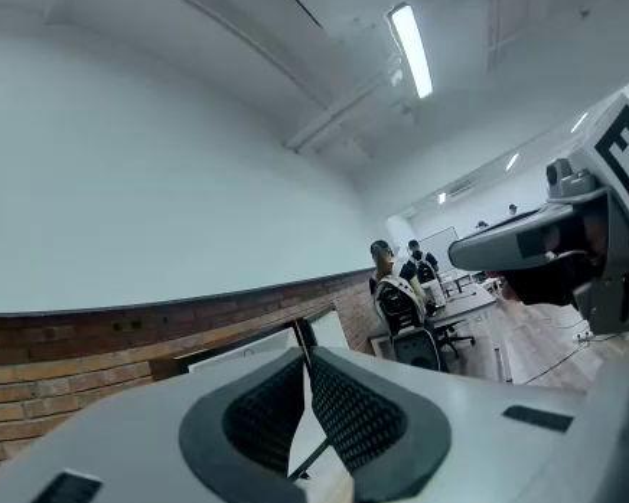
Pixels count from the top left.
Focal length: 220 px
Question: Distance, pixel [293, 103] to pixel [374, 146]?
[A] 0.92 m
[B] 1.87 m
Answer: B

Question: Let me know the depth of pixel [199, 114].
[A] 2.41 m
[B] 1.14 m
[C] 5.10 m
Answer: B

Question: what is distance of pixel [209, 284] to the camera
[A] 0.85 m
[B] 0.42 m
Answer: A

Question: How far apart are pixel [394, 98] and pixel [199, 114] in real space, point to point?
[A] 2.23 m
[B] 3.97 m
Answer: A

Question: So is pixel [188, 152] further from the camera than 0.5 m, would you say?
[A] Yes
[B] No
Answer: A

